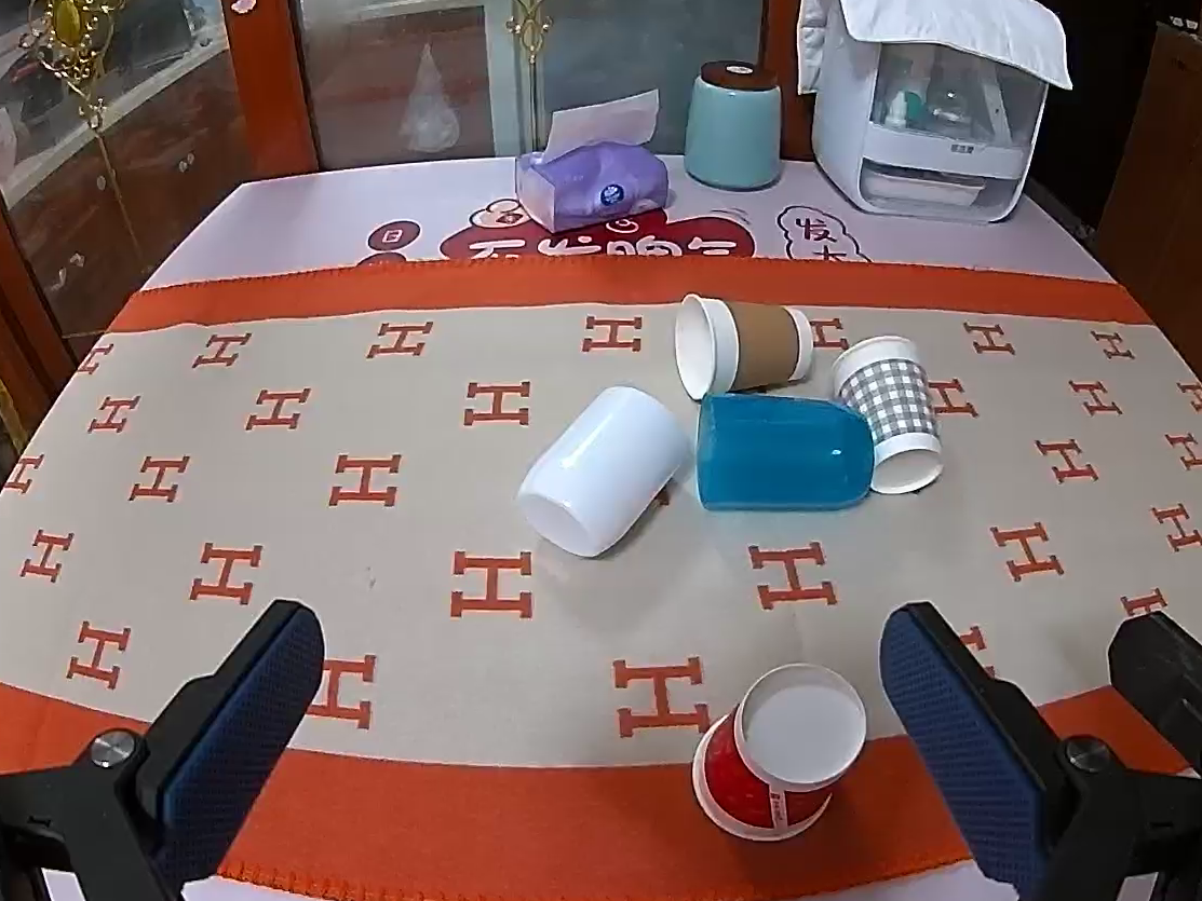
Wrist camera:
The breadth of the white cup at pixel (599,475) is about 6 cm.
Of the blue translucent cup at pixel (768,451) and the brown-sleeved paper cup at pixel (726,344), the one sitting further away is the brown-sleeved paper cup.
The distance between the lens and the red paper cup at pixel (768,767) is 22 cm.
